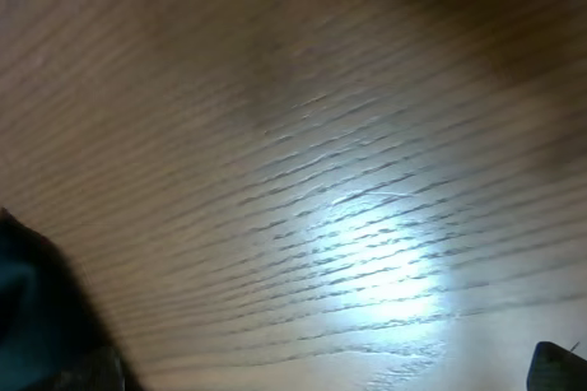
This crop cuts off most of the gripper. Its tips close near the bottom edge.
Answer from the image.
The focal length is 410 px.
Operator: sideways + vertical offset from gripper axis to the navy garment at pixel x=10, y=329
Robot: 14.8 cm left / 5.3 cm down
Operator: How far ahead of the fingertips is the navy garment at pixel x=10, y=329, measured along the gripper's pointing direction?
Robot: Roughly 8.3 cm
